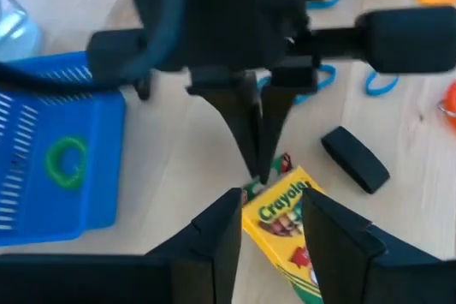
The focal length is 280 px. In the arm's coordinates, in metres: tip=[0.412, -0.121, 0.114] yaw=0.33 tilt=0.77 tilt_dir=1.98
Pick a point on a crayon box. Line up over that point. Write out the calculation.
Crayon box: pixel (281, 231)
Going straight down, the gripper lands at: (271, 226)
Gap right in the image ≈ 0.007 m
Gap up in the image ≈ -0.002 m
Image right, in the arm's axes = (cos(yaw), sin(yaw)) = (cos(0.33), sin(0.33)) = (0.946, 0.324)
Image up, in the arm's axes = (-sin(yaw), cos(yaw)) = (-0.324, 0.946)
Move = gap right × image right + gap up × image up = 0.007 × (0.946, 0.324) + (-0.002) × (-0.324, 0.946) = (0.007, 0.000) m
Goal = tip + move = (0.412, -0.121) + (0.007, 0.000) = (0.419, -0.121) m
Length of the move = √(0.007² + 0.000²) = 0.007 m
Lined up already (within 0.02 m)? 0.007 < 0.02, so yes
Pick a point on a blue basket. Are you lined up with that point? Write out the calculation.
Blue basket: pixel (46, 158)
Going straight down, the gripper lands at: (271, 226)
Gap right in the image ≈ -0.202 m
Gap up in the image ≈ 0.070 m
Image right, in the arm's axes = (cos(yaw), sin(yaw)) = (cos(0.33), sin(0.33)) = (0.946, 0.324)
Image up, in the arm's axes = (-sin(yaw), cos(yaw)) = (-0.324, 0.946)
Move = gap right × image right + gap up × image up = -0.202 × (0.946, 0.324) + 0.070 × (-0.324, 0.946) = (-0.214, 0.001) m
Goal = tip + move = (0.412, -0.121) + (-0.214, 0.001) = (0.198, -0.120) m
Length of the move = √((-0.214)² + 0.001²) = 0.214 m
Lined up (within 0.02 m)? 0.214 ≥ 0.02, so no
